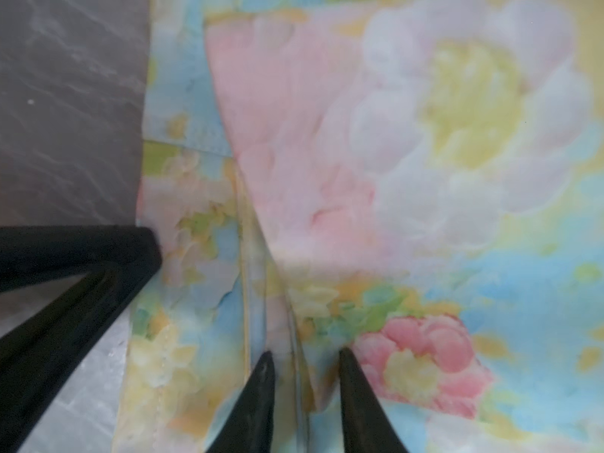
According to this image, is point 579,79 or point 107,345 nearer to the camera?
point 579,79

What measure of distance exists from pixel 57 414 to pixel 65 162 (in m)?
0.088

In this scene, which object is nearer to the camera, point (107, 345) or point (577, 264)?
point (577, 264)

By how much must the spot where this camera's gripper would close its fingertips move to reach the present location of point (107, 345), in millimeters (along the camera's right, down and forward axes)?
(-74, -6, 2)

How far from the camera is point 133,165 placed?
0.092 metres

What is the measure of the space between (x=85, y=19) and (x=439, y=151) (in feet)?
0.405

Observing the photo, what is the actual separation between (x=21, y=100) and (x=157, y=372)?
0.331 ft

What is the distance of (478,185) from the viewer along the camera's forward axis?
0.245 ft

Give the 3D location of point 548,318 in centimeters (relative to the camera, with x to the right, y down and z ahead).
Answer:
(8.0, 2.8, 8.2)

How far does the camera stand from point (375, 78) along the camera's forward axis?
7.4 cm

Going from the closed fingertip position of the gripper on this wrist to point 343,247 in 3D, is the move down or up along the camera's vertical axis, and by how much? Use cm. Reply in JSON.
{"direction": "up", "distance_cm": 4.2}

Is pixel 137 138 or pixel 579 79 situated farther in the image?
pixel 137 138

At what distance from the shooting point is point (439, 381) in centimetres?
8.8

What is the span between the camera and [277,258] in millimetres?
87

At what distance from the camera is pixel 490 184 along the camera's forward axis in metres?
0.074

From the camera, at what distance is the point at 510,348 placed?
85 millimetres

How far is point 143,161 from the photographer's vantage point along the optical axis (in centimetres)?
9.1

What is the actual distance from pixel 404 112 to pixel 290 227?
4.8 centimetres

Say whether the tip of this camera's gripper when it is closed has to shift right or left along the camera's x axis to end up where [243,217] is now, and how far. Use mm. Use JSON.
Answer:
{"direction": "left", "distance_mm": 21}

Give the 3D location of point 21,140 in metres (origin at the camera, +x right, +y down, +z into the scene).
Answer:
(-0.096, -0.028, 0.088)

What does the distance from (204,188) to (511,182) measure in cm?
9.8

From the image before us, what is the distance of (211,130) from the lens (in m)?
0.088

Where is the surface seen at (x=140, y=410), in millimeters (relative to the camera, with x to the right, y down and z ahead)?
(-62, 66, 100)

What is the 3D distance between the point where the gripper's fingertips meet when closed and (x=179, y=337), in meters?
0.047
